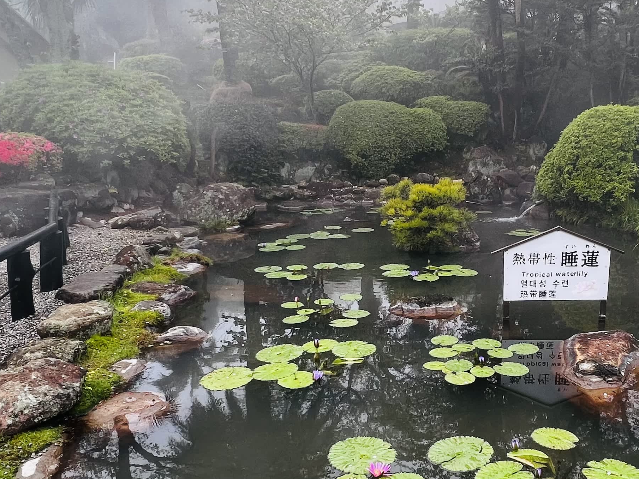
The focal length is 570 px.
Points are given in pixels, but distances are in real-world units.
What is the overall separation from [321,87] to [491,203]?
7.66 metres

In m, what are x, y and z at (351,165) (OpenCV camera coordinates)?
(1.01, -1.84, 14.65)

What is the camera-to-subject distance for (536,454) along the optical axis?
3217 mm

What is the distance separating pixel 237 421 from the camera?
4349 millimetres

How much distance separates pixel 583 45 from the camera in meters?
13.6

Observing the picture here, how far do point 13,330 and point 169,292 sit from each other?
1.61 m

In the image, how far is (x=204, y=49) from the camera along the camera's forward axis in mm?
27110

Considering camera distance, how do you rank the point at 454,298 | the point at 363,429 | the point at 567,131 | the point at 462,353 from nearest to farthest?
1. the point at 363,429
2. the point at 462,353
3. the point at 454,298
4. the point at 567,131

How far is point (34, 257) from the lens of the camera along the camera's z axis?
30.6 feet

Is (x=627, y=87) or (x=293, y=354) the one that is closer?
(x=293, y=354)

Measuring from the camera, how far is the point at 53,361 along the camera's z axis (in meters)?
4.88

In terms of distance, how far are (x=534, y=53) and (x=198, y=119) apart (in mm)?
8615

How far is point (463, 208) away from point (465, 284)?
3680 mm

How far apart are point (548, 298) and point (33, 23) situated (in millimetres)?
24443

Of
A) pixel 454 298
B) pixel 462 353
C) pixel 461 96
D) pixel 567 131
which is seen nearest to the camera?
pixel 462 353

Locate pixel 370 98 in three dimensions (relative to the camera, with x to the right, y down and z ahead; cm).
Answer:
(165, -388, 1613)

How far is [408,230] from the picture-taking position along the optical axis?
8.60 meters

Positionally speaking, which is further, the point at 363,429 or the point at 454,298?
the point at 454,298

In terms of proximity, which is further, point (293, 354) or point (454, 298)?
point (454, 298)

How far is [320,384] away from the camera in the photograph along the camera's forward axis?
189 inches

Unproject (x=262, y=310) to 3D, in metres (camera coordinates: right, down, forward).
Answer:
(-0.54, 0.84, 6.75)

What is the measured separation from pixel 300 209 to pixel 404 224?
4.92 meters

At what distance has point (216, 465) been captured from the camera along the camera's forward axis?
12.6ft
